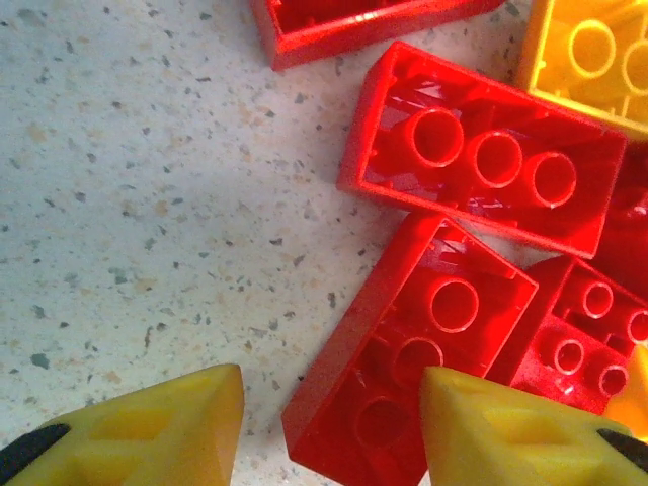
Report the depth value at the spot at (519,416). (in meters) 0.069
Report the depth value at the upturned red brick at (415,344). (in meters) 0.091
Report the depth value at the spot at (341,129). (in meters) 0.105
Report the depth value at the spot at (98,416). (in meters) 0.066
Report the depth value at the spot at (309,231). (in meters) 0.105
